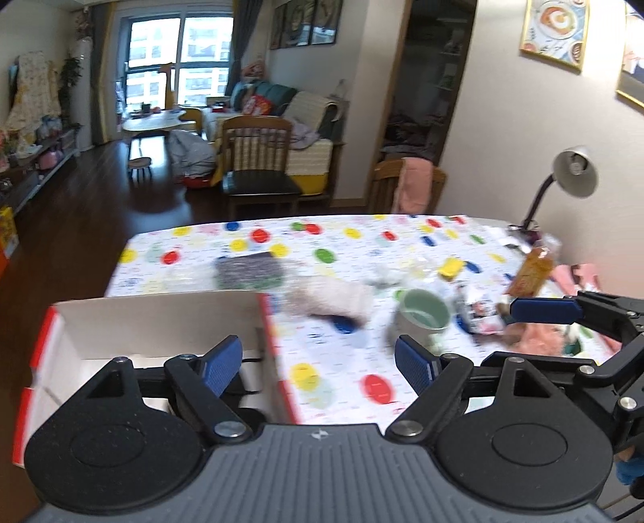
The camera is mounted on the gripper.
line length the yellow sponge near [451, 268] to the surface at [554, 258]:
9.4 inches
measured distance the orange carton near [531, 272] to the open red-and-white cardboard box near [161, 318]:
24.9 inches
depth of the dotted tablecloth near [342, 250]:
25.3 inches
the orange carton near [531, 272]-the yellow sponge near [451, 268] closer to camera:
The orange carton
